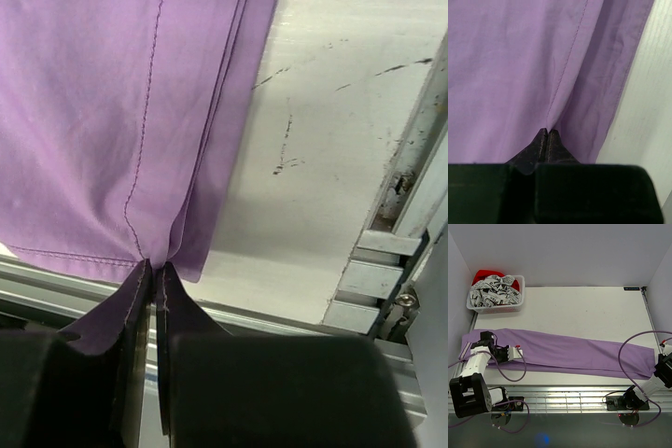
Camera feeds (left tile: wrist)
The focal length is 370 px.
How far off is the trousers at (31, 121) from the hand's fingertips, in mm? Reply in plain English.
Measured from the fingertips, the trousers at (31, 121) is 76 mm away.

